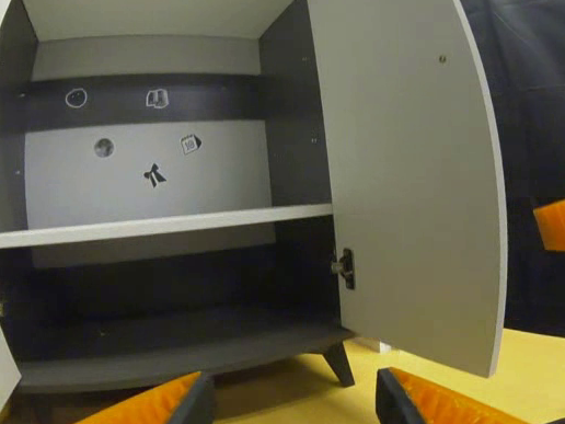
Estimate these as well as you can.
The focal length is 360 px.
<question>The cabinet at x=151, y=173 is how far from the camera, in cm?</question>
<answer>About 65.5 cm.</answer>
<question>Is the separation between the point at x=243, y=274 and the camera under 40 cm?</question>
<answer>No.</answer>
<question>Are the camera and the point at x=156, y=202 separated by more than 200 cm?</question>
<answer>No.</answer>
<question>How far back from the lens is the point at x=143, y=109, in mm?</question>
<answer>Maybe 644 mm.</answer>
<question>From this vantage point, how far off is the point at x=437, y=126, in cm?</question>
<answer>Depth: 31.4 cm.</answer>
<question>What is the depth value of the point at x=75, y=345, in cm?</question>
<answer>44.8 cm.</answer>
